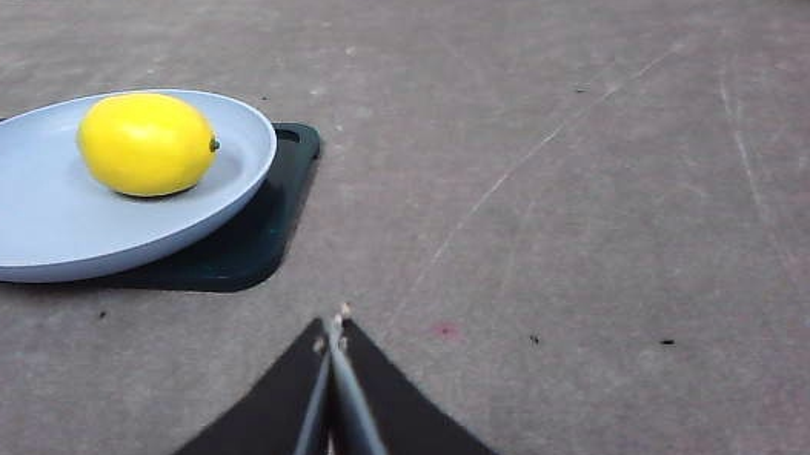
To move the black tray at (239, 254) away from the middle of the image, do I slide it left or right? Answer: left
Which direction of camera yaw, left or right, would take the plate at (6, 208) farther from the middle of the image? Answer: right
